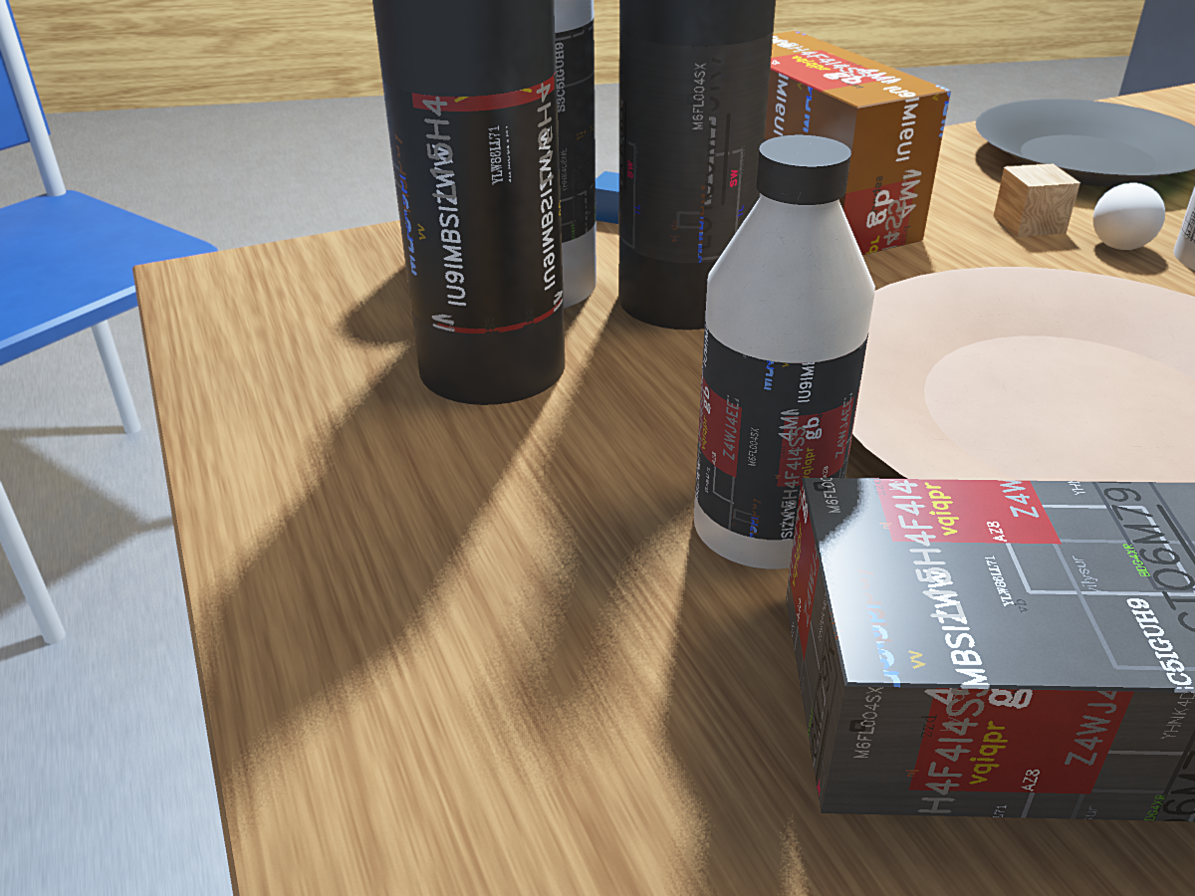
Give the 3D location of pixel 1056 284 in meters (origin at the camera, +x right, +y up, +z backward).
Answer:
(0.254, 0.091, -0.578)

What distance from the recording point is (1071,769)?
0.30m

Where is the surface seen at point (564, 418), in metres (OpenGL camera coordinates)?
(-0.016, 0.014, -0.502)

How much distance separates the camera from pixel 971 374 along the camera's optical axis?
52.3cm

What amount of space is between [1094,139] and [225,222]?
2.37 m

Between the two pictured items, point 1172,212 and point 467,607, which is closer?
point 467,607

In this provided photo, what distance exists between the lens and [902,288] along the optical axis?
1.872ft

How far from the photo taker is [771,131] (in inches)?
26.19

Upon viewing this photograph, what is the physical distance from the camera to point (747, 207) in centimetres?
54.4

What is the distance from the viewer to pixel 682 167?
1.703 ft

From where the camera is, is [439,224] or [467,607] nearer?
[467,607]

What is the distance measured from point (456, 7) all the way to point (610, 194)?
0.924 ft

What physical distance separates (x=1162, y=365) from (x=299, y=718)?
446mm

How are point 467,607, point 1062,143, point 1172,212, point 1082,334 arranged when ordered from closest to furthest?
point 467,607 → point 1082,334 → point 1172,212 → point 1062,143

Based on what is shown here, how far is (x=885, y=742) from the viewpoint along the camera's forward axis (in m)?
0.30

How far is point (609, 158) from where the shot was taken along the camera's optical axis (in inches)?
121.11

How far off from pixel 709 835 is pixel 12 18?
1.68 m

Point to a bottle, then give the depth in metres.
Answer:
(781, 353), 0.357 metres

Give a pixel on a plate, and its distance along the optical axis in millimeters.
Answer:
(1091, 139), 802 millimeters
